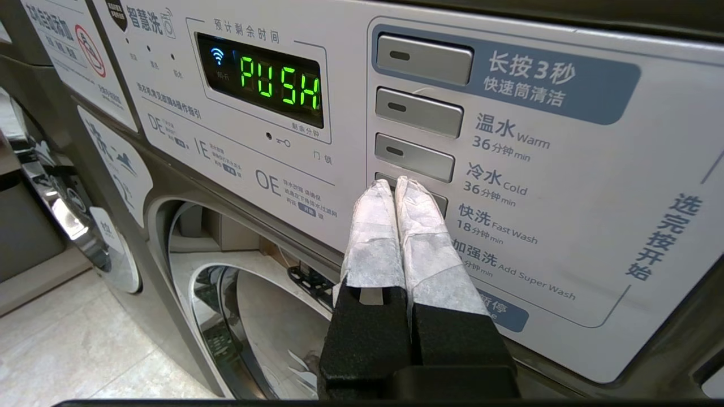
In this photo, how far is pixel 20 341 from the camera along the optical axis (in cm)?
113.9

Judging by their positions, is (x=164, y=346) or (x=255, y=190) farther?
(x=164, y=346)

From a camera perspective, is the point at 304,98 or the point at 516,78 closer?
the point at 516,78

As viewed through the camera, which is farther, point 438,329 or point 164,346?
point 164,346

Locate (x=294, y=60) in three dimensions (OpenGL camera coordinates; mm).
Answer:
(-25, 50, -131)

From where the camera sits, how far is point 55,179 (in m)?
0.741

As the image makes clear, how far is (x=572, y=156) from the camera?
9.2cm

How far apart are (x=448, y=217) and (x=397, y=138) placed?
3.2 centimetres

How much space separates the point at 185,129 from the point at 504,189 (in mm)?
176

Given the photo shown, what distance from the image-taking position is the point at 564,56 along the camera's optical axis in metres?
0.083

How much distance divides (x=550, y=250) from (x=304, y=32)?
0.340ft

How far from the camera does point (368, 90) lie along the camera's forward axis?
0.117 metres

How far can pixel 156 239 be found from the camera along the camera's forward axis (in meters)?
0.430

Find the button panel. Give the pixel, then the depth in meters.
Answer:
[508, 170], 0.104 meters

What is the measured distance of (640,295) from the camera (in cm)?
10.1

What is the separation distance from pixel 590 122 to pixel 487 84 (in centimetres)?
2.6

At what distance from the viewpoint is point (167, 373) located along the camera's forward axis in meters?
1.044

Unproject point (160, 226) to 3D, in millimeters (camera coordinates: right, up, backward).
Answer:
(-220, -29, -392)
